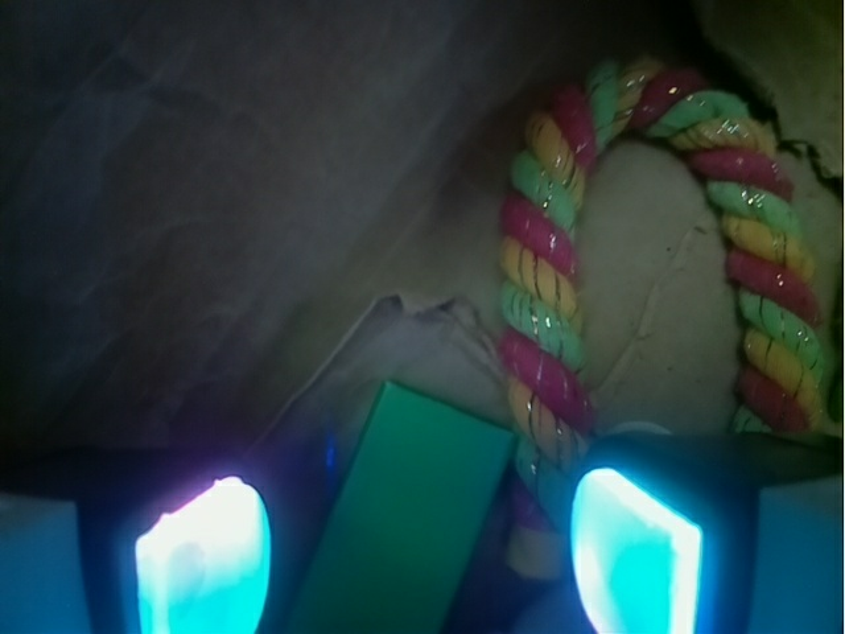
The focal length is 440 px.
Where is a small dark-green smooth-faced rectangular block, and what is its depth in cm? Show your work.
Pixel: (409, 514)
Edges: (336, 505), (468, 558)
Size in pixels = √((468 − 336)² + (558 − 505)²) = 142 px
True size ≈ 3.7 cm
Depth = focal length × true size / size in pixels = 440 × 3.7 / 142 = 11.5 cm
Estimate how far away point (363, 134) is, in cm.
13.1
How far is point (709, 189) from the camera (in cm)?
13.3
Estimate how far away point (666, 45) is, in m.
0.14
